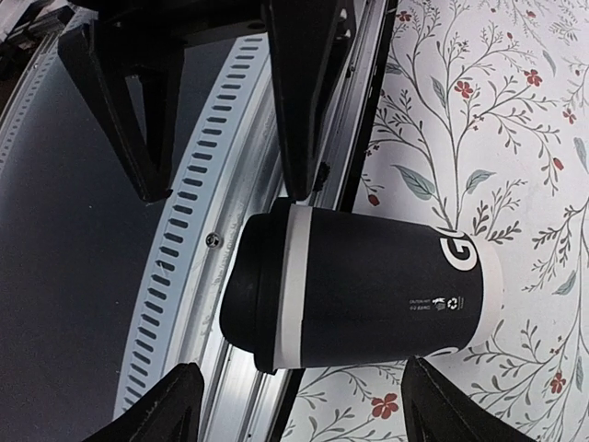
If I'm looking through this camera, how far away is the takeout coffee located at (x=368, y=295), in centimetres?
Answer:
11.8 cm
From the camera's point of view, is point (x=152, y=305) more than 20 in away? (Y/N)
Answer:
N
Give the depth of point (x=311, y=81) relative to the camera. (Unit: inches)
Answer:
3.2 in
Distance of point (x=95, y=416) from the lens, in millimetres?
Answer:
203 mm
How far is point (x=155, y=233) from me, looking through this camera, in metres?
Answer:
0.228 m
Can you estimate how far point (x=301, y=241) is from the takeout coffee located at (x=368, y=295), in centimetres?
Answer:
3.4 cm
